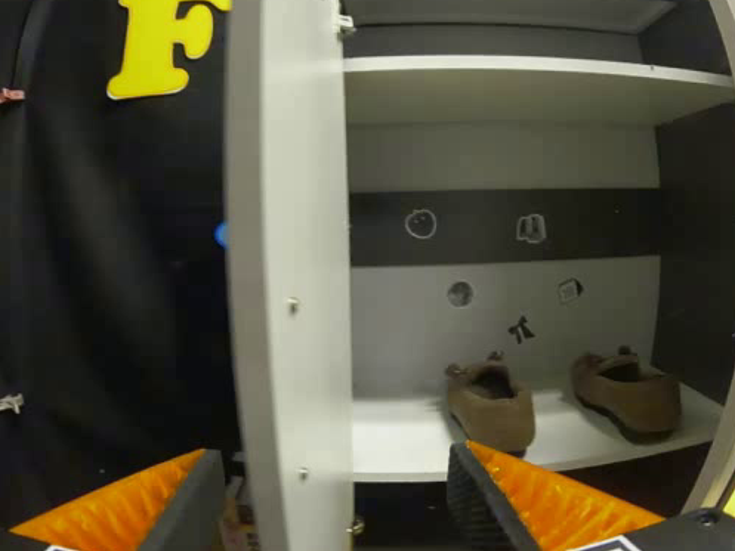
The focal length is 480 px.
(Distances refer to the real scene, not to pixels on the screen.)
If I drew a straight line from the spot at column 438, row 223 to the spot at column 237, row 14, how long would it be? 55.0 cm
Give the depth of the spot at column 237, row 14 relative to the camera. 15.2 cm
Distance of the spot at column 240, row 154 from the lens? 15.7 cm
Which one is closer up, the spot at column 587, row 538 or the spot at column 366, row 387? the spot at column 587, row 538
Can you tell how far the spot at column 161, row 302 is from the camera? 91.0 cm
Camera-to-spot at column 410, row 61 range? 42.1 cm
